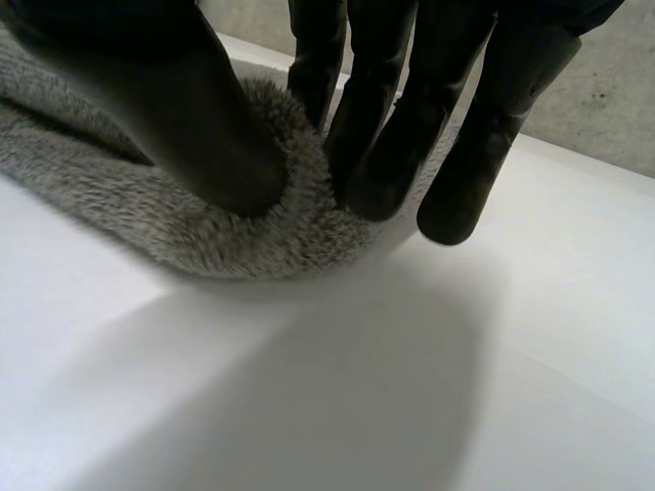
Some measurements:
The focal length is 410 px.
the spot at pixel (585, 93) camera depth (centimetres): 54.3
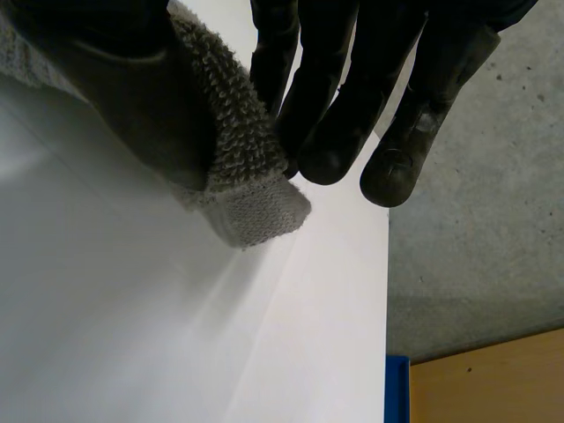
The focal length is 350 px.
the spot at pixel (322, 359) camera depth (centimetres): 24.4
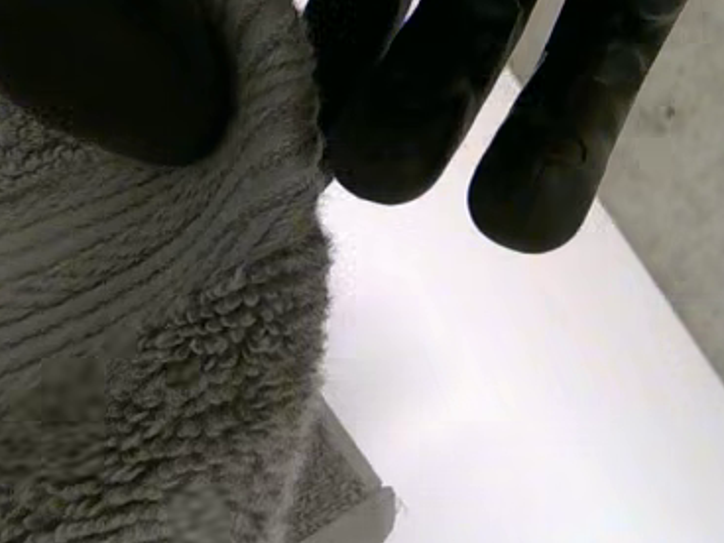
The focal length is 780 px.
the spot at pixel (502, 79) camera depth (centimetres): 62.9
